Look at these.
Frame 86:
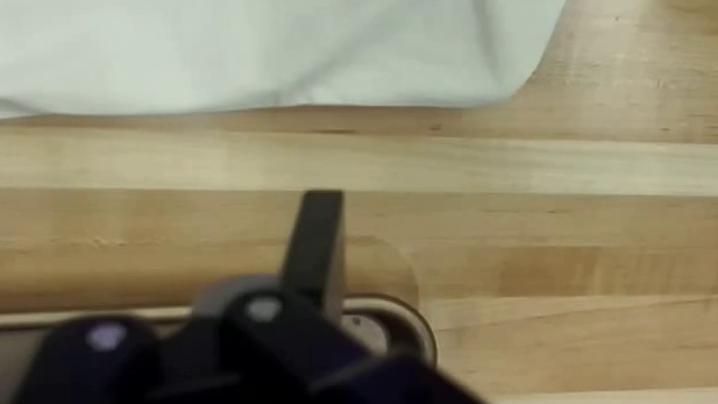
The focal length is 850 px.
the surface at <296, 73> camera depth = 0.347m.
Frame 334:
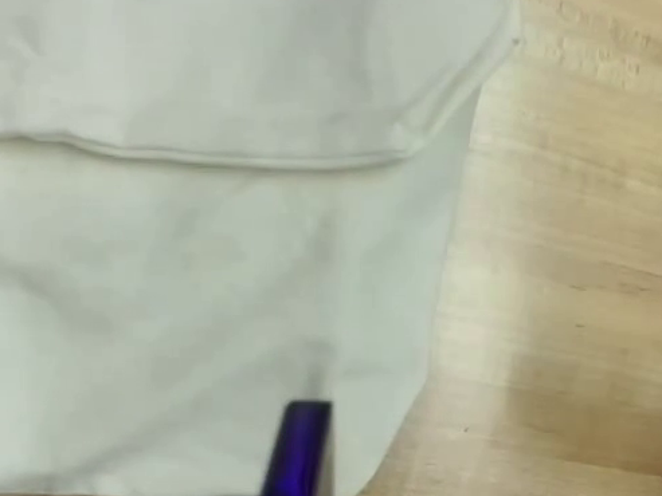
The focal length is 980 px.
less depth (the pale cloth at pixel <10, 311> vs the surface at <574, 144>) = The pale cloth at pixel <10, 311>.
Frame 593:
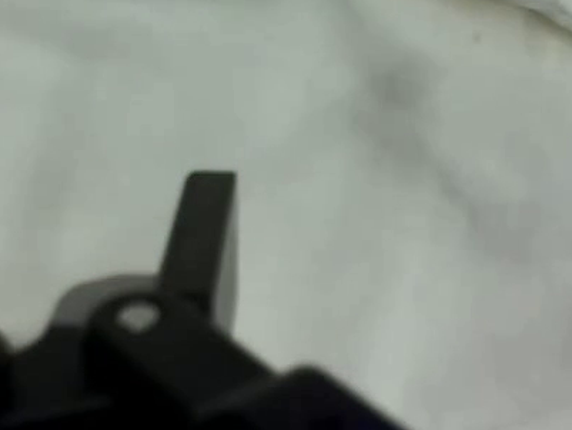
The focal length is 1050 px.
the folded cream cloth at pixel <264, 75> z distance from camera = 0.240m.
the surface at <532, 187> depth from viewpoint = 0.258m.
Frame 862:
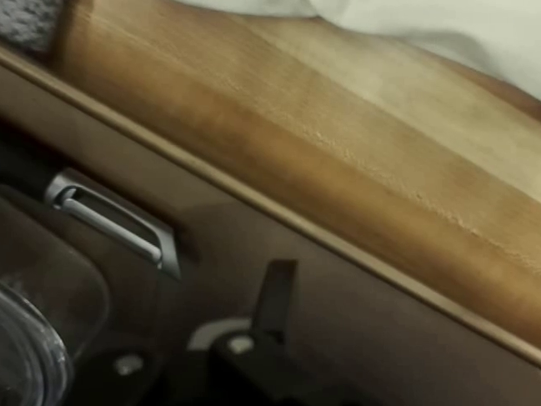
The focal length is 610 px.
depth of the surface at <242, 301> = 0.290m.
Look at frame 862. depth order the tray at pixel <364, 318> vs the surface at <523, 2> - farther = The tray at pixel <364, 318>.
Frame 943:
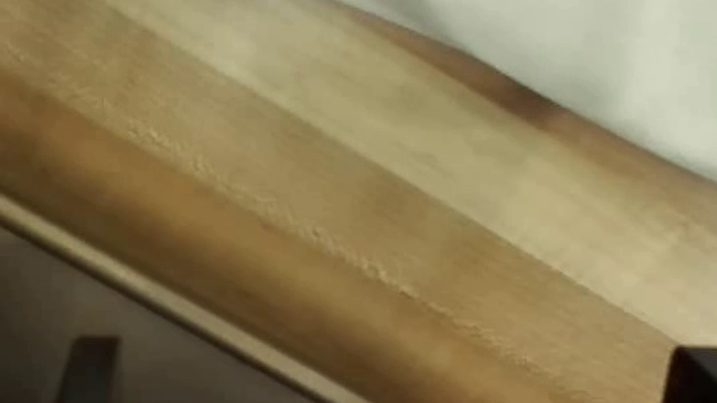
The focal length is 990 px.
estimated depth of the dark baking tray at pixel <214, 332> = 0.236m.
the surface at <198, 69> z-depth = 0.242m.
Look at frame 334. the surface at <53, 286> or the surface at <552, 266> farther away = The surface at <552, 266>.
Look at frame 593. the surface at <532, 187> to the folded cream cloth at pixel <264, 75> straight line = 0.073m.
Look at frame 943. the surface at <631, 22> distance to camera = 0.219m.
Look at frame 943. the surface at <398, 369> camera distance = 0.262m.
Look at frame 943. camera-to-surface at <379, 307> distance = 0.257m.
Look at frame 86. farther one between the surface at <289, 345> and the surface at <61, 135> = The surface at <61, 135>.
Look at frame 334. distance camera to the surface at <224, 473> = 0.336m.
